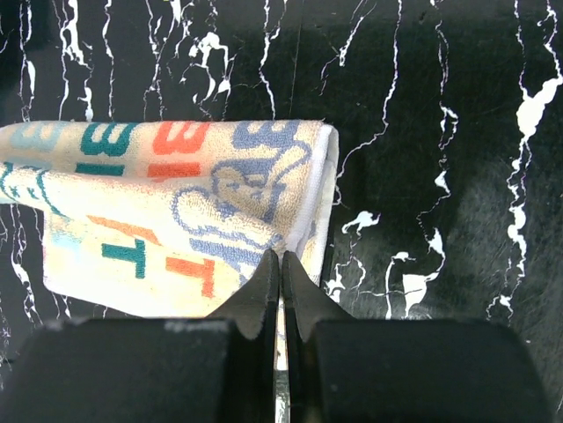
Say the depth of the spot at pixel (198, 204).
15.4 cm.
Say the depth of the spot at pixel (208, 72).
22.9 cm.
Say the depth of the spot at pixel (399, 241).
19.8 cm.
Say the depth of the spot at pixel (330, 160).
18.5 cm.
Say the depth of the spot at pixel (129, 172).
22.2 cm.
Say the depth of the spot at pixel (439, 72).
17.8 cm.
